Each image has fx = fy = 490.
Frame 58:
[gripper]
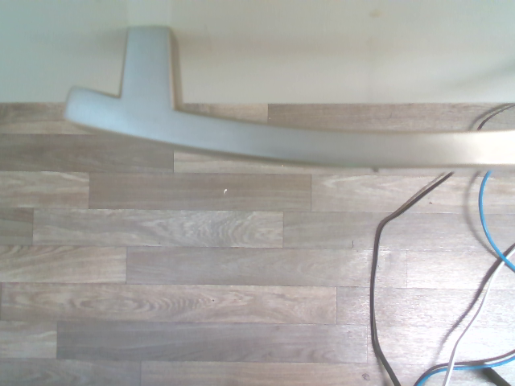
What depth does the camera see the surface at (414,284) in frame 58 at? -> 86.3 centimeters
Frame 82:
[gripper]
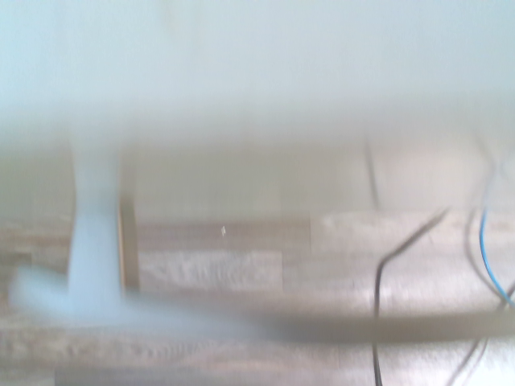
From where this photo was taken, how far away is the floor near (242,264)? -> 86.2 centimeters
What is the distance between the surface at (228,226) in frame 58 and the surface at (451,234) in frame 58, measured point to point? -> 39.2 centimeters
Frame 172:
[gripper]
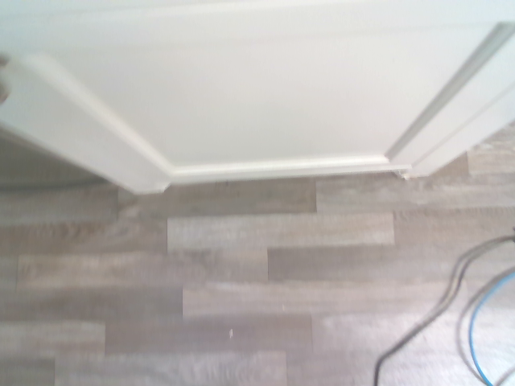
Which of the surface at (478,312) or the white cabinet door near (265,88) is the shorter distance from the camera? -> The white cabinet door near (265,88)
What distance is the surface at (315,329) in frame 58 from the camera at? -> 86.2 centimeters
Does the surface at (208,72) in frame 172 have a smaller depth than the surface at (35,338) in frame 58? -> Yes
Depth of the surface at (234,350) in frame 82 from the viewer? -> 85.1 centimeters
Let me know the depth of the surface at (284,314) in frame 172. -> 93.9 centimeters
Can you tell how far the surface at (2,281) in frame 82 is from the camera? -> 86.9 centimeters
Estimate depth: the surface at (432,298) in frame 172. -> 93.4 centimeters
